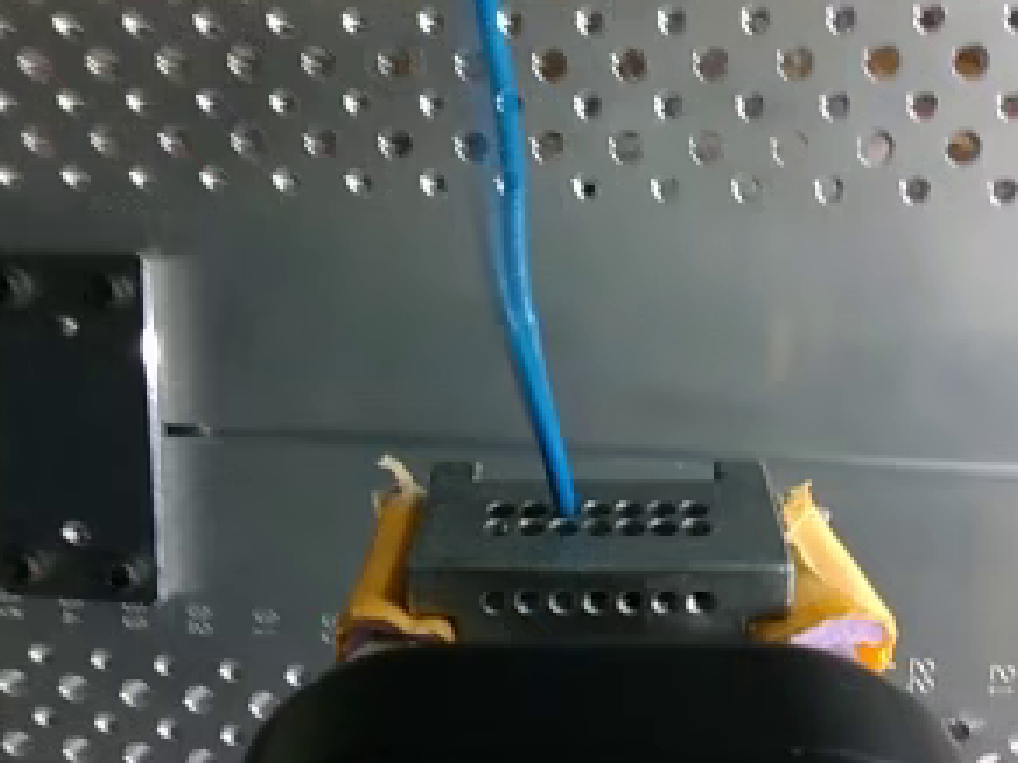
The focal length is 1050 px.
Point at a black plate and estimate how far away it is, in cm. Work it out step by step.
Pixel: (78, 425)
Edge pixels: (62, 255), (71, 598)
Apparent size = sqrt((71 - 62)^2 + (598 - 255)^2) = 343 px
Real size ≈ 9.7 cm
Distance from the camera = focal length * real size / apparent size = 1050 * 9.7 / 343 = 29.7 cm
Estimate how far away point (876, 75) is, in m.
0.253
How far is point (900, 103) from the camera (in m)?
0.252
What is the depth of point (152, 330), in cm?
28.7
